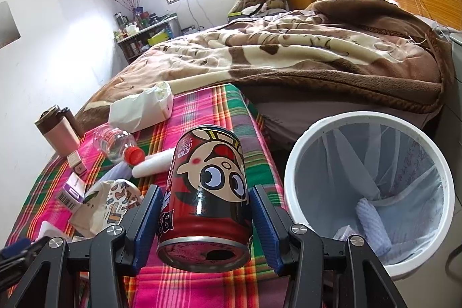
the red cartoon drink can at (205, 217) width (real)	4.3 cm
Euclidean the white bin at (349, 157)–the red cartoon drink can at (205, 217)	30.8 cm
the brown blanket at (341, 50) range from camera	52.7 cm
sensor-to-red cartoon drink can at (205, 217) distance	8.7 cm
